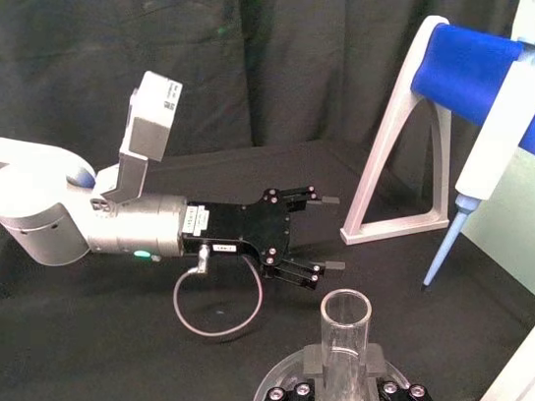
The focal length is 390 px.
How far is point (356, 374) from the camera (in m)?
0.144
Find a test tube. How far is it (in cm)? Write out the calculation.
Pixel: (345, 309)
Endpoints: (323, 362), (365, 362)
Apparent size = 365 - 323 = 42 px
Actual size: about 1.6 cm
Distance = focal length * actual size / apparent size = 390 * 1.6 / 42 = 14.9 cm
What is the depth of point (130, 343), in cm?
38.7
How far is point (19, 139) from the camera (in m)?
0.620
